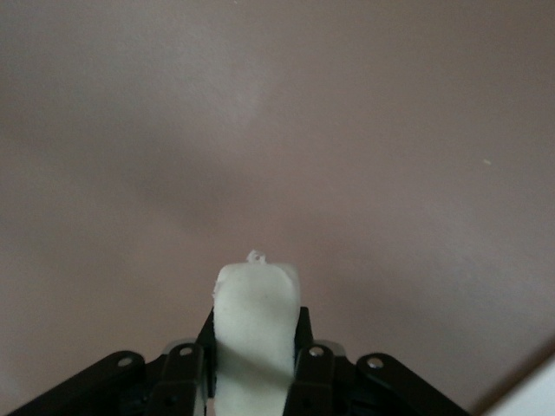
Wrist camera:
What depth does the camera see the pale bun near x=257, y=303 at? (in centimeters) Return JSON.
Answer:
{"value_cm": 14.3}
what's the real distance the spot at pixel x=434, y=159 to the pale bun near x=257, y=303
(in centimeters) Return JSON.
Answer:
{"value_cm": 22.5}
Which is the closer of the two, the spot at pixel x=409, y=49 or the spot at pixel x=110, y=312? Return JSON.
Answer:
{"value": "spot at pixel x=409, y=49"}
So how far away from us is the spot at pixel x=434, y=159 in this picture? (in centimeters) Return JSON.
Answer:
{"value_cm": 29.3}
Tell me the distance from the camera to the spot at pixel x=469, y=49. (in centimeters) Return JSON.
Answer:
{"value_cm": 27.9}
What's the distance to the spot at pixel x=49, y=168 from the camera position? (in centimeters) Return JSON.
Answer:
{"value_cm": 32.7}
